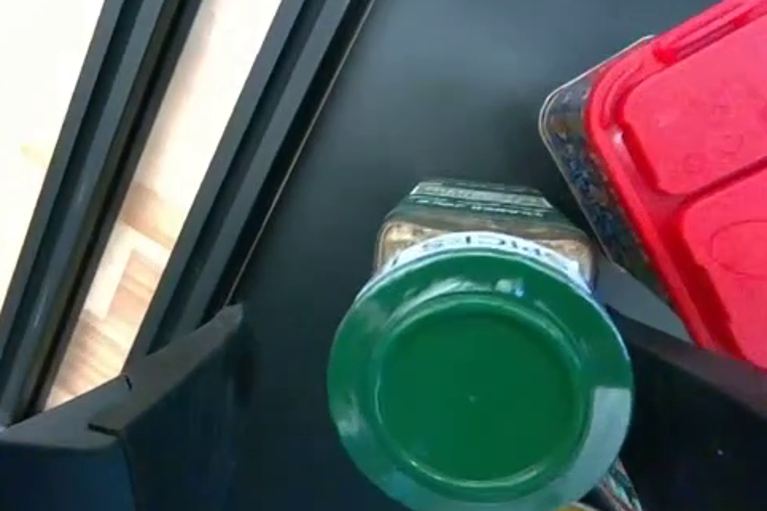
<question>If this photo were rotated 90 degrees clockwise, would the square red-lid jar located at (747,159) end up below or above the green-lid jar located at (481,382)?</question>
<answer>below</answer>
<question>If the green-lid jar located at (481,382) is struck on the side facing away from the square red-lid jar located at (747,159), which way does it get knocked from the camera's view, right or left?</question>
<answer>right</answer>
